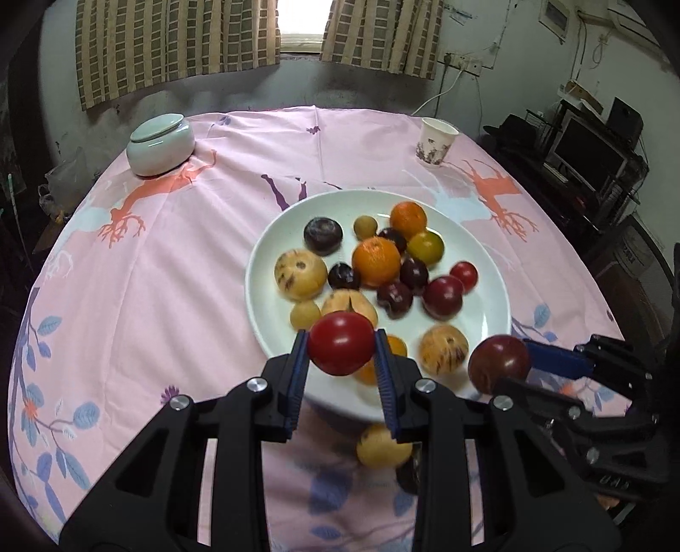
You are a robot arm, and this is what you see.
### Distance from camera to pixel (332, 398): does it exceed 11 cm? Reply YES or NO.
YES

### Find the distance between pixel (295, 353) and the camera. Report lengths in cm. Just the number.
10.1

### does the camera sit more than 10 cm from pixel (200, 449)
Reply YES or NO.
NO

### If I'm looking through this camera, how far away is pixel (212, 211), in cm? Just the number.
30.1

### I need to know: is pixel (291, 319) nearer the camera than pixel (185, 256) is? Reply YES or NO.
YES

### Can you tell how far pixel (152, 273) is from the camera, in cm? Just the number.
23.4

### Between pixel (295, 353) and pixel (185, 256), how far is it, in cm? Just the number.
22.4

